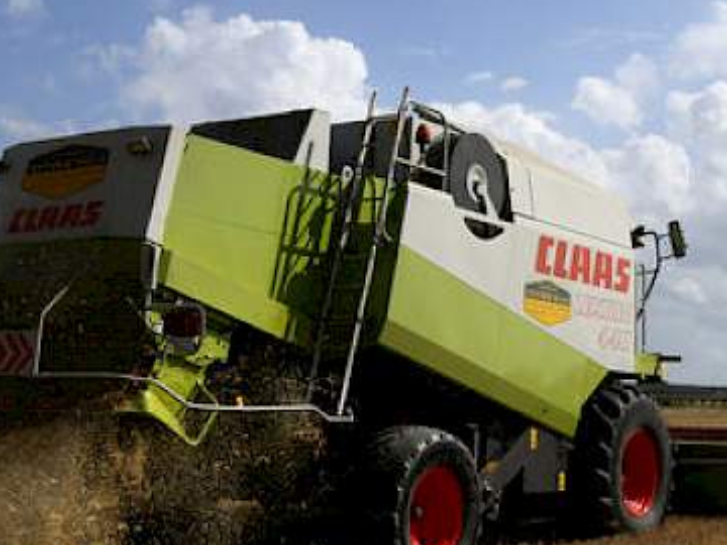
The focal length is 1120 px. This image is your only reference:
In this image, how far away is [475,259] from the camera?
803 centimetres

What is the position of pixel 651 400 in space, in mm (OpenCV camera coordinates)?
(2692, 1202, 10298)

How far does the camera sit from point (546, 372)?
883cm

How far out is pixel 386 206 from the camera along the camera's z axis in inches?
289

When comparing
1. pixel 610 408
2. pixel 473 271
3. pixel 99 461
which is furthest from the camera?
pixel 610 408

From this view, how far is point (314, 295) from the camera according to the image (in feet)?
23.8

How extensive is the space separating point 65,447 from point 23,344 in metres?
0.61

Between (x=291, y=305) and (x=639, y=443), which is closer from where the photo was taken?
(x=291, y=305)

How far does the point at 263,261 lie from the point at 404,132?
4.93 ft

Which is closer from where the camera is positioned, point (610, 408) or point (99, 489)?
point (99, 489)

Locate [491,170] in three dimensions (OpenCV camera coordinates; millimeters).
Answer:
(974, -770, 8386)

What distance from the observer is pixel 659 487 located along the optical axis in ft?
33.0

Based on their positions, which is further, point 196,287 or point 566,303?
point 566,303

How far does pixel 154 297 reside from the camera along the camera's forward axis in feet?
20.7

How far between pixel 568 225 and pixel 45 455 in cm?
467

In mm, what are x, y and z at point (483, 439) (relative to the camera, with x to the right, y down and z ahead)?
(925, 1266, 8539)

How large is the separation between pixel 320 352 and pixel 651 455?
426 cm

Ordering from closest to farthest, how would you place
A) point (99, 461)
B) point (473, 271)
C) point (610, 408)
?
point (99, 461), point (473, 271), point (610, 408)

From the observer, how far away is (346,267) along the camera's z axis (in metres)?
7.37

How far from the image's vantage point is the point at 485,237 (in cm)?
815

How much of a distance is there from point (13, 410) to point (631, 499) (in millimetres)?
5560

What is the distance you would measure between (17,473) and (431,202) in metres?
3.06

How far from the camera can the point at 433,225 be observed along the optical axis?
7.64 m
